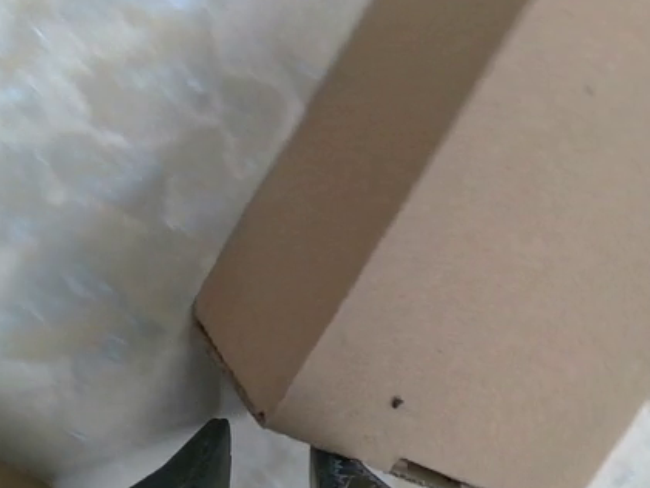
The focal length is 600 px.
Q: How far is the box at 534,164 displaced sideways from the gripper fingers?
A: 0.048 metres right
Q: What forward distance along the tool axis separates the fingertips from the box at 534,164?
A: about 0.009 metres
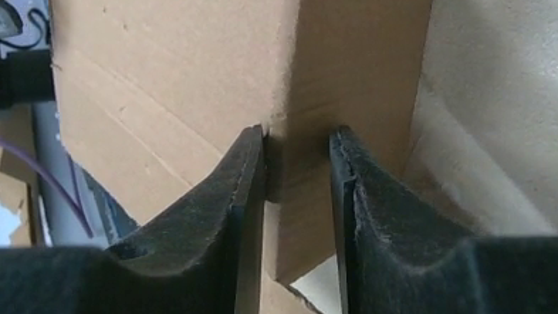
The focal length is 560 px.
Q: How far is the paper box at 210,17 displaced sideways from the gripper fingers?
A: 0.026 metres left
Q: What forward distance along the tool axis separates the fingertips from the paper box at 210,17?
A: about 0.030 metres
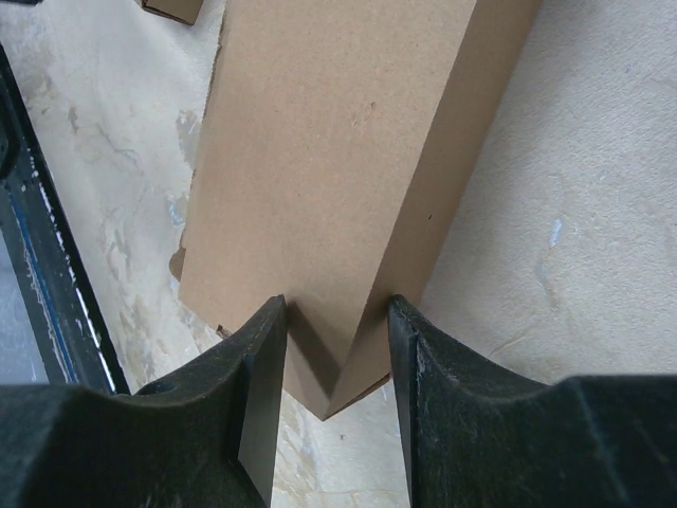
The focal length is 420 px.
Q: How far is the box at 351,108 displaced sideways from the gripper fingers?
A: 0.003 metres right
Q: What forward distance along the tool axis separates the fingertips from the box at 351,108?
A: about 0.032 metres
